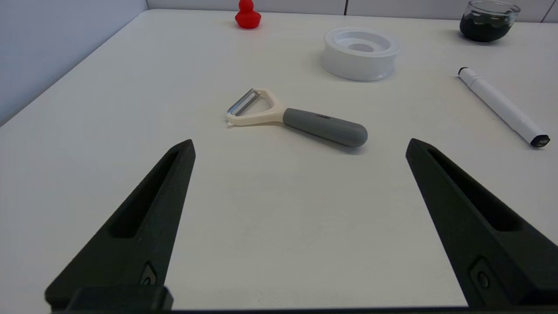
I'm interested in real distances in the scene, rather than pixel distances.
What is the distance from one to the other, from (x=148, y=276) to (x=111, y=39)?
518 millimetres

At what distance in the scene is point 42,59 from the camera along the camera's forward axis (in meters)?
0.345

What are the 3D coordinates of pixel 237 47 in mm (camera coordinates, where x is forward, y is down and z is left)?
(447, -180, 72)

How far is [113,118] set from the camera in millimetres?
302

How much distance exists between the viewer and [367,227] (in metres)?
0.208

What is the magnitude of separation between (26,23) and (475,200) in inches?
18.09

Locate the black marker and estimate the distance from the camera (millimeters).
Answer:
[501, 104], 317 millimeters

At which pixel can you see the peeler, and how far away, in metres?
(324, 126), 0.272 metres

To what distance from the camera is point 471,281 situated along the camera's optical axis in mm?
80

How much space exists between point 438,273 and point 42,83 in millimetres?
466

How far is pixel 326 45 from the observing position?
15.00 inches

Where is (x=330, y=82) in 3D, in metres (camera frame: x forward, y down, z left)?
(0.371, -0.104, -0.063)

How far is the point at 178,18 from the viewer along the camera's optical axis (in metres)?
0.541

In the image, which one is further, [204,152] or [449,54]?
[449,54]

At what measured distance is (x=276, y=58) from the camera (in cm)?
42.0

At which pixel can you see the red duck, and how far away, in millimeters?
(248,16), 490 millimeters

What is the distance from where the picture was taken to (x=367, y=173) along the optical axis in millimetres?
249

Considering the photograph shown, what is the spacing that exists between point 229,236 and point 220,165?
74 mm

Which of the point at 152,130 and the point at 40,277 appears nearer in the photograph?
the point at 40,277

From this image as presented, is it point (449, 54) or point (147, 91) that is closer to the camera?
point (147, 91)

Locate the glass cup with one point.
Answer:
[488,22]
